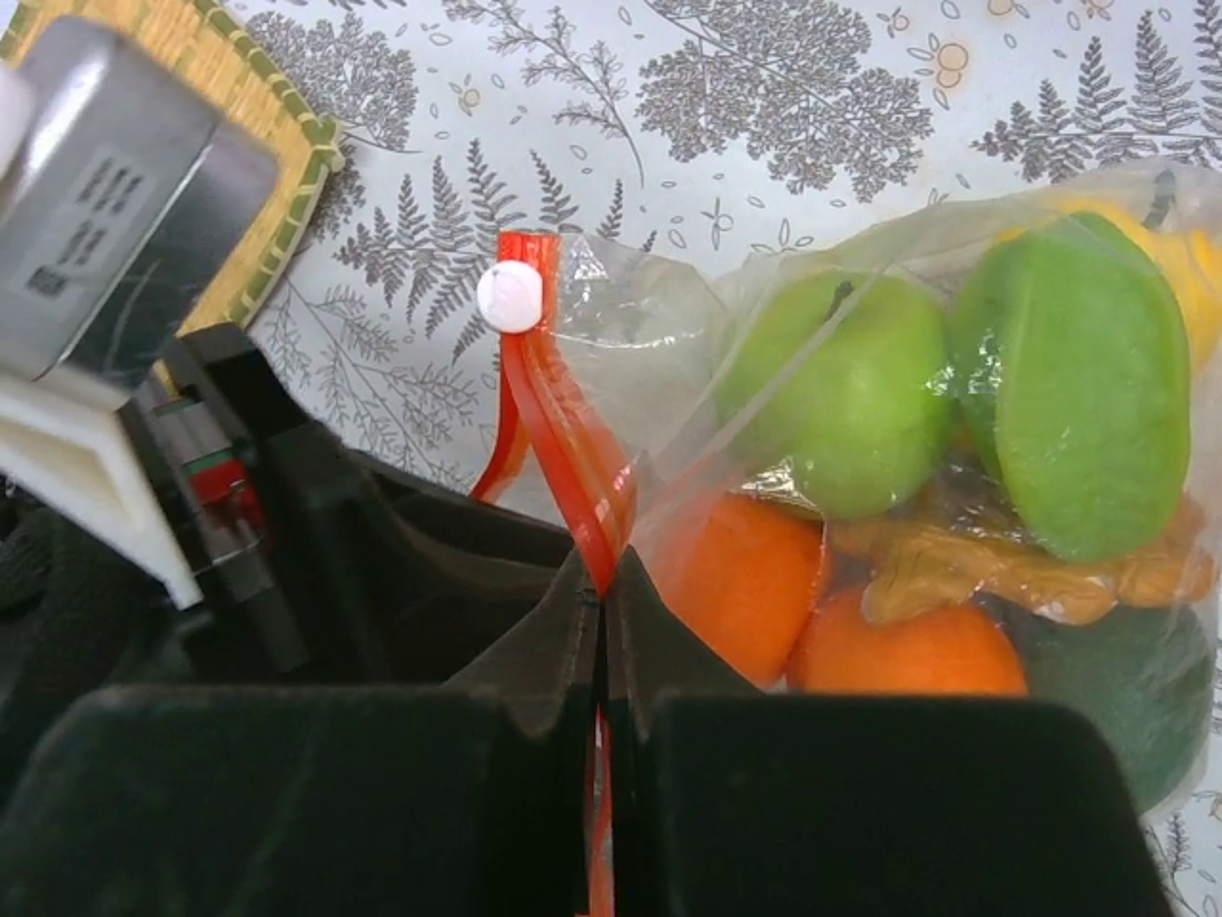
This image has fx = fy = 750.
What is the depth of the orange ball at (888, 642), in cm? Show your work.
True span ≈ 6.2 cm
Endpoints: (801, 640), (1011, 645)
Apparent span = sqrt((1011 - 801)^2 + (645 - 640)^2) = 210 px
Depth = focal length * true span / apparent span = 750 * 6.2 / 210 = 22.1 cm
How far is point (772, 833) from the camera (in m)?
0.030
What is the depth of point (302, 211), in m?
0.348
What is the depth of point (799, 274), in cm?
30.1
